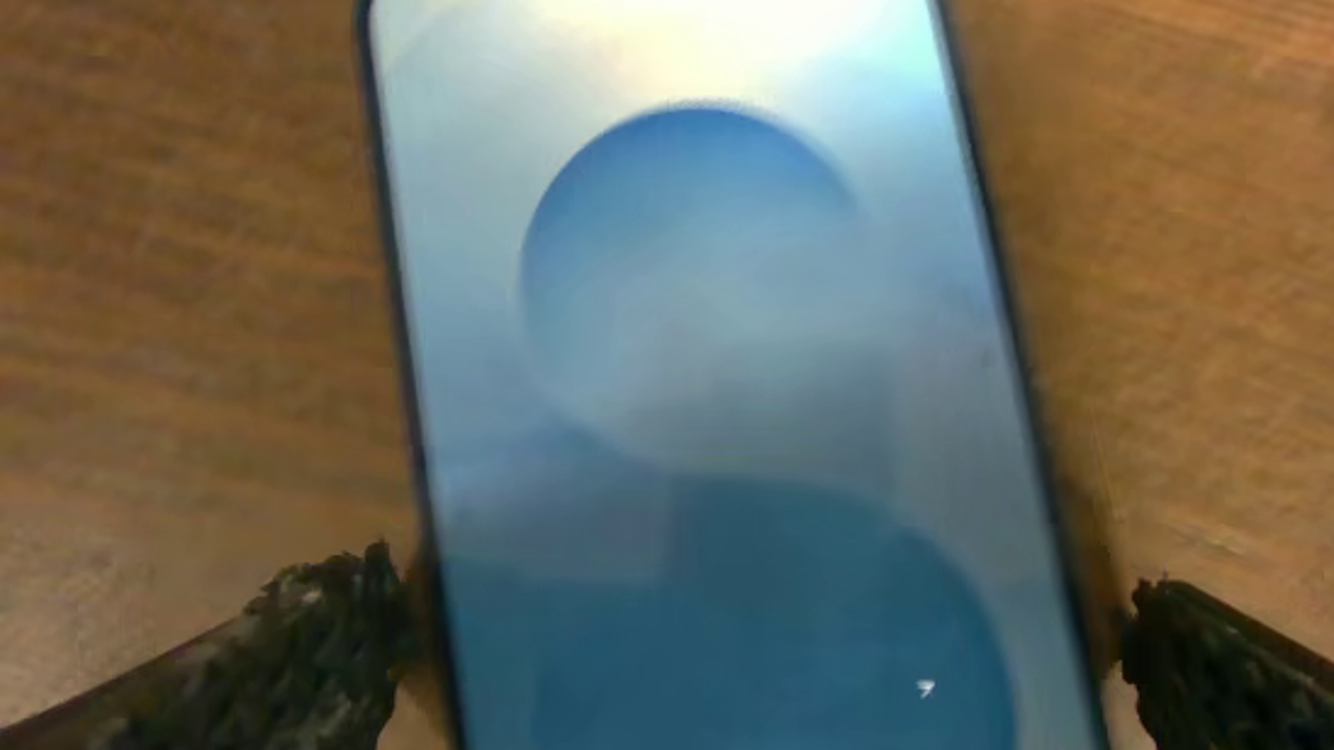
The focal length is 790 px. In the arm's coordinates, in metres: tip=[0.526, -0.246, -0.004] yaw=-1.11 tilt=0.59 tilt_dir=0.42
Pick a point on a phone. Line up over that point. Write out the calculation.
Phone: pixel (755, 585)
Spot straight below the gripper: (771, 614)
Offset right in the image ≈ -0.002 m
Offset up in the image ≈ 0.003 m
Image right, in the arm's axes = (cos(yaw), sin(yaw)) = (cos(-1.11), sin(-1.11)) = (0.445, -0.896)
Image up, in the arm's axes = (-sin(yaw), cos(yaw)) = (0.896, 0.445)
Move = offset right · image right + offset up · image up = -0.002 · (0.445, -0.896) + 0.003 · (0.896, 0.445) = (0.002, 0.003) m
New position = tip + move = (0.526, -0.246) + (0.002, 0.003) = (0.528, -0.243) m
Distance to move = √(0.002² + 0.003²) = 0.004 m
Lined up before the move (within 0.02 m)? 0.004 < 0.02, so yes
